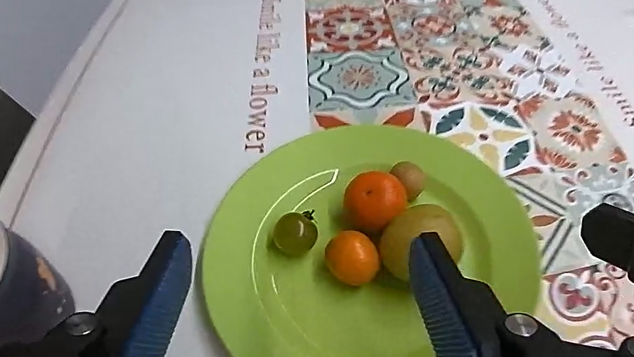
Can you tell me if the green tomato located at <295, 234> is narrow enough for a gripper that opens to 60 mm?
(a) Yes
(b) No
(a)

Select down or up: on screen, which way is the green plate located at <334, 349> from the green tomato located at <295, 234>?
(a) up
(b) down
(b)

